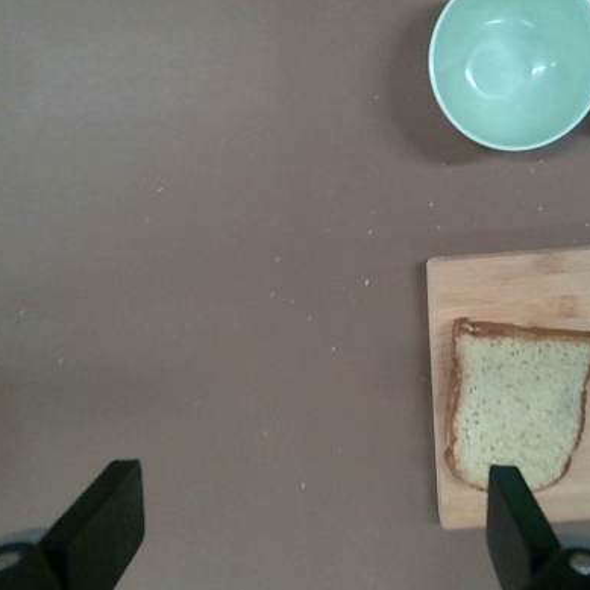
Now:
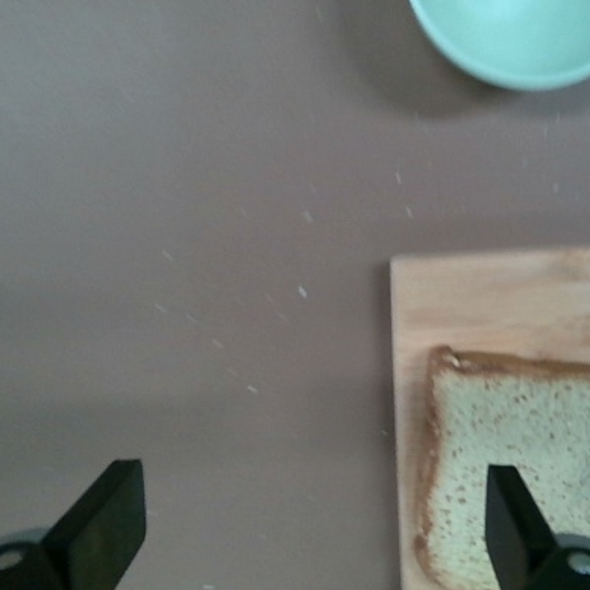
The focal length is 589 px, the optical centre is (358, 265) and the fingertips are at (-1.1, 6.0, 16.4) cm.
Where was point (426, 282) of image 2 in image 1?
[451, 275]
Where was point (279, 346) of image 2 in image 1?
[352, 319]
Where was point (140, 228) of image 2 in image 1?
[258, 241]
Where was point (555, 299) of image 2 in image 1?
[540, 285]
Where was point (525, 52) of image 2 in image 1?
[512, 126]
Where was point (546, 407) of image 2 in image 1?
[533, 358]
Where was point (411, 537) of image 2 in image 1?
[443, 449]
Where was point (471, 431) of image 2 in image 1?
[482, 375]
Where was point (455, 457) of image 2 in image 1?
[471, 392]
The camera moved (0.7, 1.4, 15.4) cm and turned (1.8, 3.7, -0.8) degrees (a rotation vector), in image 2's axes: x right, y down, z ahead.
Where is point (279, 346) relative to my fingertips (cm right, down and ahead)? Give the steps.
Same point in image 1: (352, 319)
Lens distortion: small
Corrected for the turn = (352, 319) rotated by (-1.8, -3.7, 0.8) degrees = (313, 338)
Parallax in x = 313 - 279 = 34 px
Pixels from centre = 313 - 358 = -45 px
Depth = (focal length * move right - pixels from centre * move ahead) / parallax = (589 * 0.7 - (-45) * 15.4) / 34 = (412.3 - (-693)) / 34 = 1105.3 / 34 = 32.5 cm
Right of the camera = (x - centre x) * depth / focal length = (279 - 358) * 32.5 / 589 = -4.4 cm
Down from the camera = (y - centre y) * depth / focal length = (346 - 265) * 32.5 / 589 = 4.5 cm
Offset = (right, down, depth) - fingertips = (-4.4, 4.5, 32.5) - (-1.1, 6.0, 16.4) = (-3.3, -1.5, 16.1) cm
Would closing now pinch that exact spot? no
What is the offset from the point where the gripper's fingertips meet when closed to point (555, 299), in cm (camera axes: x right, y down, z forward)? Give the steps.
Same point in image 1: (540, 285)
Lens distortion: small
Corrected for the turn = (540, 285) rotated by (-1.8, -3.7, 0.8) degrees = (499, 305)
Parallax in x = 499 - 555 = -56 px
Pixels from centre = 499 - 358 = 141 px
Depth = (focal length * move right - pixels from centre * move ahead) / parallax = (589 * 0.7 - 141 * 15.4) / (-56) = (412.3 - 2171.4) / (-56) = -1759.1 / (-56) = 31.4 cm
Right of the camera = (x - centre x) * depth / focal length = (555 - 358) * 31.4 / 589 = 10.5 cm
Down from the camera = (y - centre y) * depth / focal length = (299 - 265) * 31.4 / 589 = 1.8 cm
Offset = (right, down, depth) - fingertips = (10.5, 1.8, 31.4) - (-1.1, 6.0, 16.4) = (11.6, -4.2, 15.0) cm
Would closing now pinch that exact spot? no
